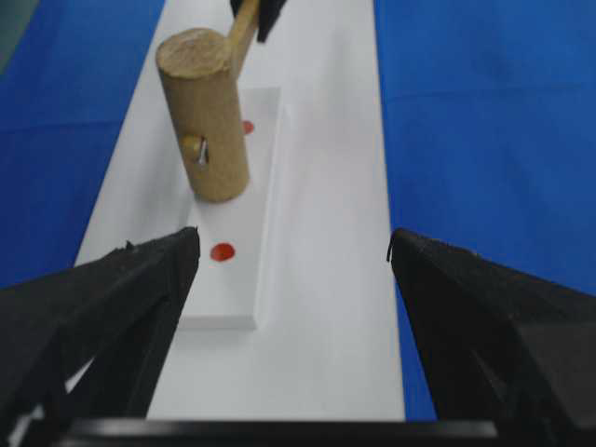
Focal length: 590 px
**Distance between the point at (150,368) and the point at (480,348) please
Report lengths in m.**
0.072

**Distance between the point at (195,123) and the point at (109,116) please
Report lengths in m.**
0.215

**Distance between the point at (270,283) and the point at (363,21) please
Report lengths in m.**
0.325

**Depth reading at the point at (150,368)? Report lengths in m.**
0.134

